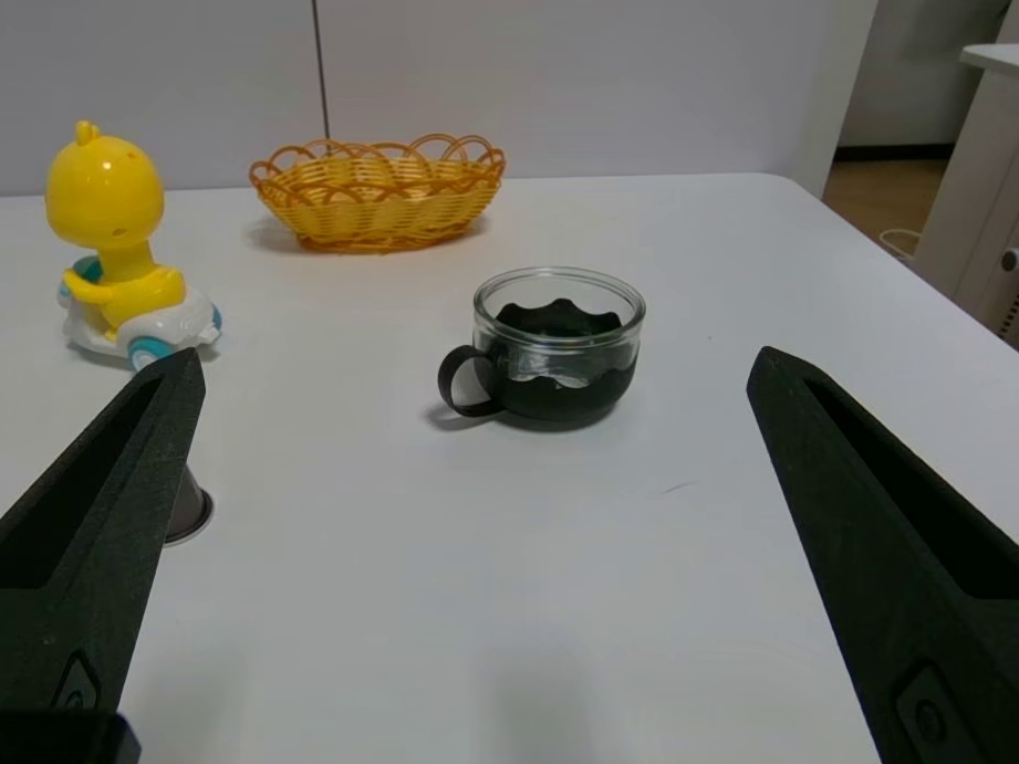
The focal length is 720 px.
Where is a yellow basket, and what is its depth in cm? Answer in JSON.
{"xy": [368, 199], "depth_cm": 47.2}
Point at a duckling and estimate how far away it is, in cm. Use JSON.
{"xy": [103, 179], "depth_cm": 33.6}
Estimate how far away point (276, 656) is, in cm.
23.8
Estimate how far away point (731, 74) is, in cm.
57.5
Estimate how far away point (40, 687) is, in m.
0.066
